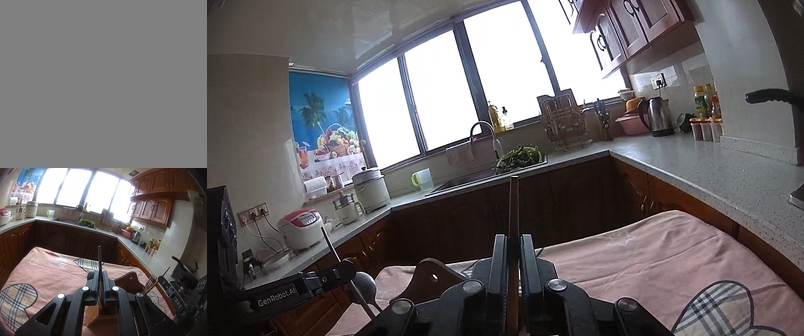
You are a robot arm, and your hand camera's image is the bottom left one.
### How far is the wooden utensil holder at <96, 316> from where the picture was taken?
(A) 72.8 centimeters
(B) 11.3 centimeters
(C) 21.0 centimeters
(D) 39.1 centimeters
(B) 11.3 centimeters

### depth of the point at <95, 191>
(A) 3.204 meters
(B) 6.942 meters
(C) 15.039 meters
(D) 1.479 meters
(D) 1.479 meters

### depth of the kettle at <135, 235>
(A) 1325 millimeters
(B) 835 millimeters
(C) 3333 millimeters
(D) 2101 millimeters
(A) 1325 millimeters

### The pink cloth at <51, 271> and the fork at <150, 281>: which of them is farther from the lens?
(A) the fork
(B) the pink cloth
(B) the pink cloth

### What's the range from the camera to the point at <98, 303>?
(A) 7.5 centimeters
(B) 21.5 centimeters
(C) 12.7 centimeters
(C) 12.7 centimeters

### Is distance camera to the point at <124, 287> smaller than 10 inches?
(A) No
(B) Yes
(B) Yes

